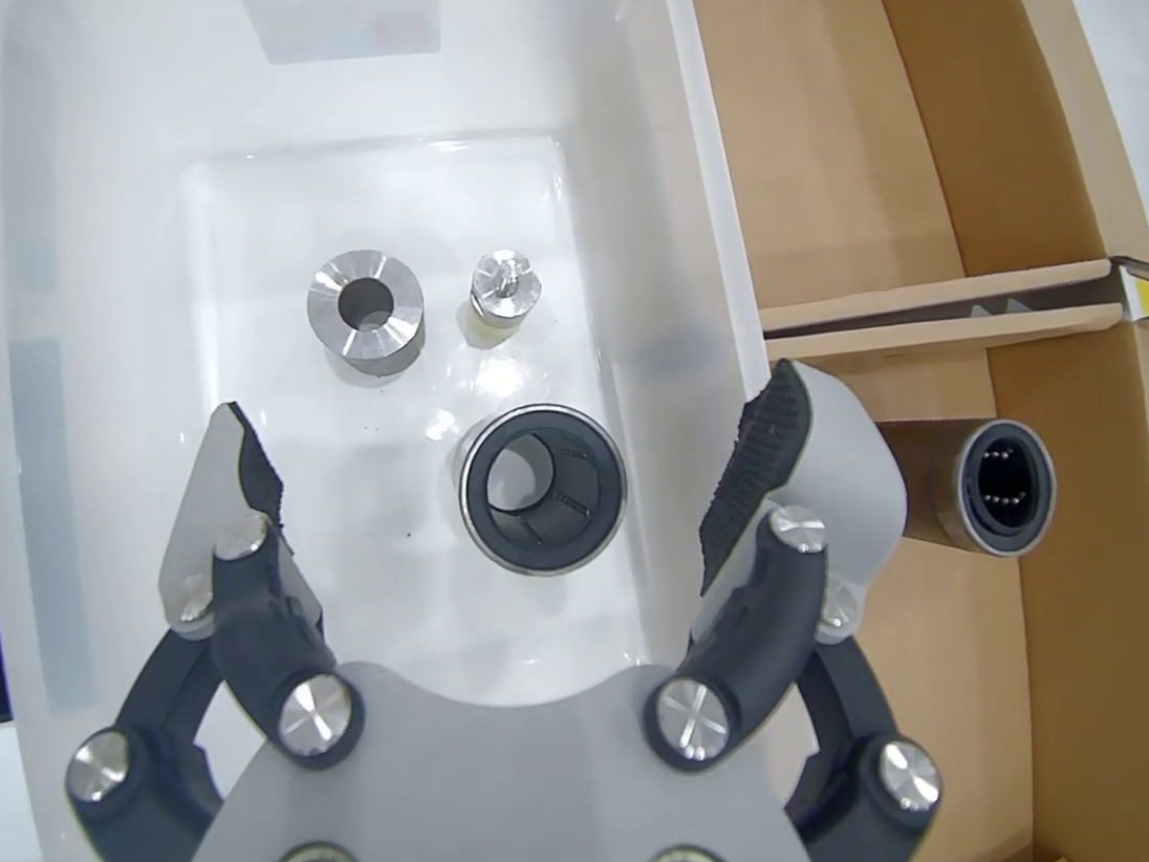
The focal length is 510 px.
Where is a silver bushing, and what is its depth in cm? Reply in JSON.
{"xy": [367, 314], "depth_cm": 17.7}
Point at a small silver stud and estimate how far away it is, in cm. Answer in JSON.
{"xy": [506, 283], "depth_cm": 17.8}
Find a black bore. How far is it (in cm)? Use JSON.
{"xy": [541, 489], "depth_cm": 21.9}
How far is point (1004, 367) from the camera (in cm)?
25.7
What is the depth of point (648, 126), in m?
0.166
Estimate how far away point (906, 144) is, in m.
0.271
